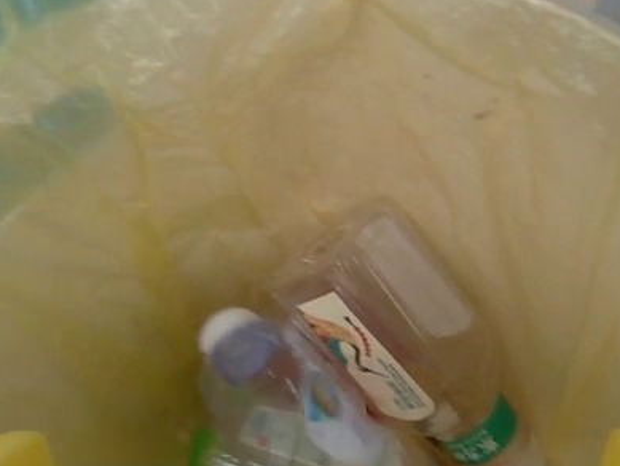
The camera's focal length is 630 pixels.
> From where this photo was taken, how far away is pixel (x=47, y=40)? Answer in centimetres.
It's roughly 17.0 cm from the lens.
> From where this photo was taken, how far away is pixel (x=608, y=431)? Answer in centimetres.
It's roughly 23.5 cm from the lens.
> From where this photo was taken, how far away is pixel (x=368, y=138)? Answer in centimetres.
It's roughly 25.1 cm from the lens.
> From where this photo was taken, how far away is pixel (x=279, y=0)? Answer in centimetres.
It's roughly 19.2 cm from the lens.
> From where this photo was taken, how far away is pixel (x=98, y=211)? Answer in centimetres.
It's roughly 23.2 cm from the lens.
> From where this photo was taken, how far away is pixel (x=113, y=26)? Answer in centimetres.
It's roughly 17.6 cm from the lens.
